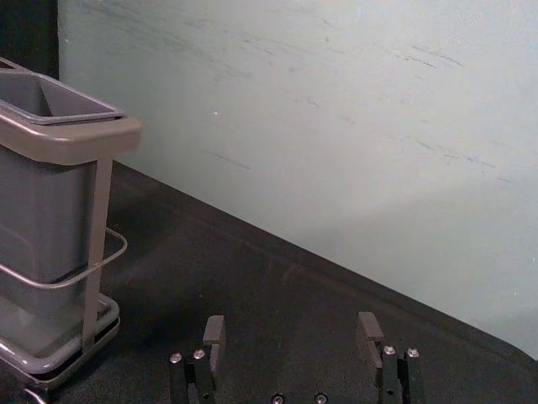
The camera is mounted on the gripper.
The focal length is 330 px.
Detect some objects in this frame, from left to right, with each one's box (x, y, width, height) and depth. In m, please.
1. gray plastic bin: [0, 60, 141, 256]; 0.126 m
2. beige metal rolling cart: [0, 59, 141, 330]; 0.126 m

